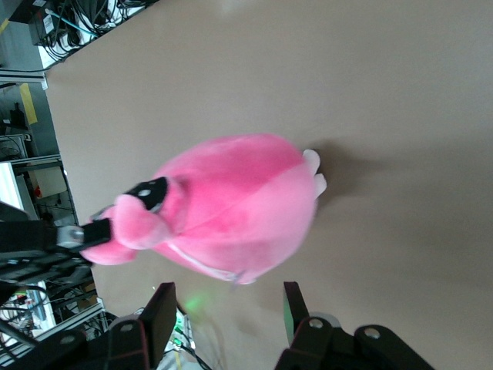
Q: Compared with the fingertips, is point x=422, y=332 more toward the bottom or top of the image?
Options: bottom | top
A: bottom
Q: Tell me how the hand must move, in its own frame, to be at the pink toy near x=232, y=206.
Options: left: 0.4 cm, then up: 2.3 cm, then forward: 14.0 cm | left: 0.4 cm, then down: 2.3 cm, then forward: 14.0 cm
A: left: 0.4 cm, then up: 2.3 cm, then forward: 14.0 cm
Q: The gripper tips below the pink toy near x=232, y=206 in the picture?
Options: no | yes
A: yes
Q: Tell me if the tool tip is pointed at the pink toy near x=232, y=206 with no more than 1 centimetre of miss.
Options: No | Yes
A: No
